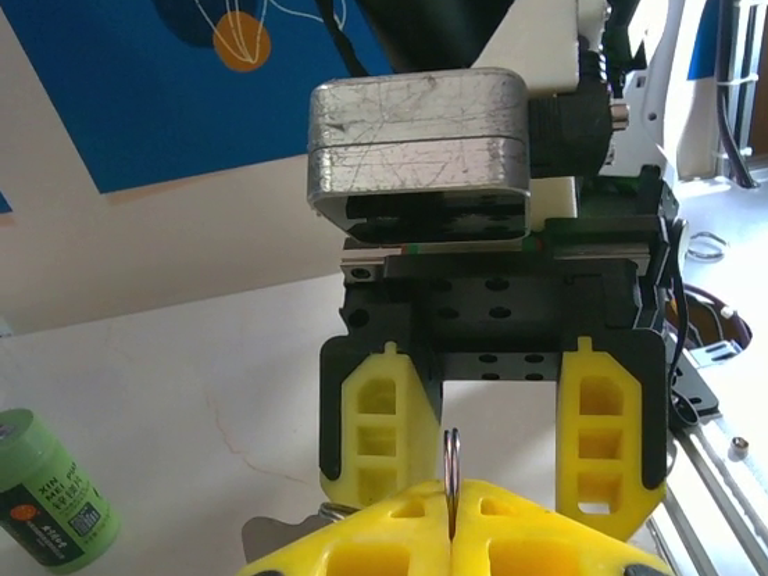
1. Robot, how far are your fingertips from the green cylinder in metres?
Approximately 0.361 metres.
